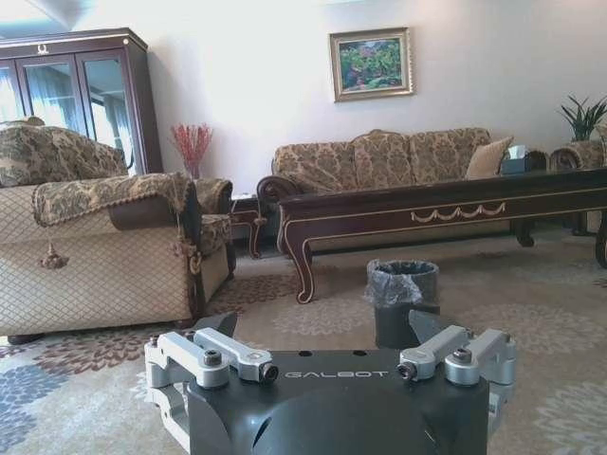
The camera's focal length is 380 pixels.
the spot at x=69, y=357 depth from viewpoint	1.41 m
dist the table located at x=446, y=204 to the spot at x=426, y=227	0.14 m
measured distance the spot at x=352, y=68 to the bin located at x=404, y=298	3.09 m
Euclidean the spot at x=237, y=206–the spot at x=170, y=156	1.25 m
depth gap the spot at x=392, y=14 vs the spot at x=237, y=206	0.65 m
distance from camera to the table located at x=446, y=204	1.75 m
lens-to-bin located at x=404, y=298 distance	1.14 m
